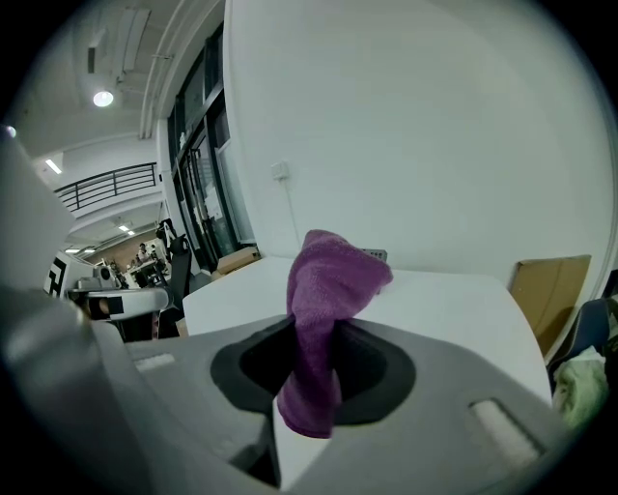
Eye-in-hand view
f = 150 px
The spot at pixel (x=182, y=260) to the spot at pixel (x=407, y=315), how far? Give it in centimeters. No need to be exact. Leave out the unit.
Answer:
150
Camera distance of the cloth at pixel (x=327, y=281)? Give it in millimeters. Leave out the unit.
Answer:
88
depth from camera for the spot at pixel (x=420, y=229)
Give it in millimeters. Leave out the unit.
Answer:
458
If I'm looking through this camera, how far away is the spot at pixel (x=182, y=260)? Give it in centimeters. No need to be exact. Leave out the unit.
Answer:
100
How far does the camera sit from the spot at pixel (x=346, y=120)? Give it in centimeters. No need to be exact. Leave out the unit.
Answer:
47
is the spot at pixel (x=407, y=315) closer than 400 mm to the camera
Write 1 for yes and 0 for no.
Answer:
1
